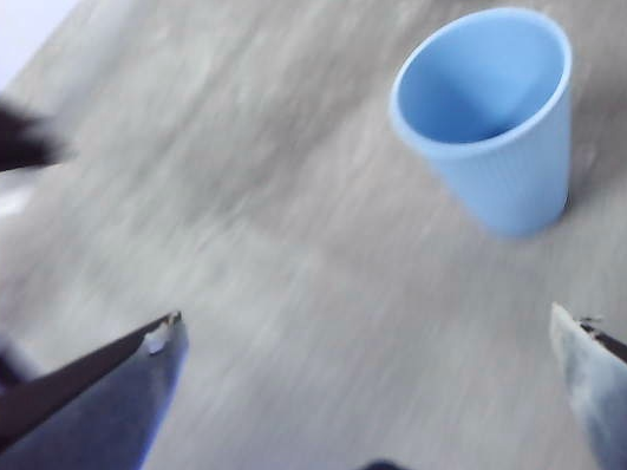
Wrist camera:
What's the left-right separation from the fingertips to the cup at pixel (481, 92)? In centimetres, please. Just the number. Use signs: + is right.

5.9

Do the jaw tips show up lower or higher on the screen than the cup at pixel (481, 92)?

lower

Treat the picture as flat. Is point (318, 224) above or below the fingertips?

above

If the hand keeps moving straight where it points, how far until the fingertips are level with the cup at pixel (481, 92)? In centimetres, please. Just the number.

18.4

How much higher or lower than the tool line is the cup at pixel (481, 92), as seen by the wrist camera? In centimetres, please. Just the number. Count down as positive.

-3.4

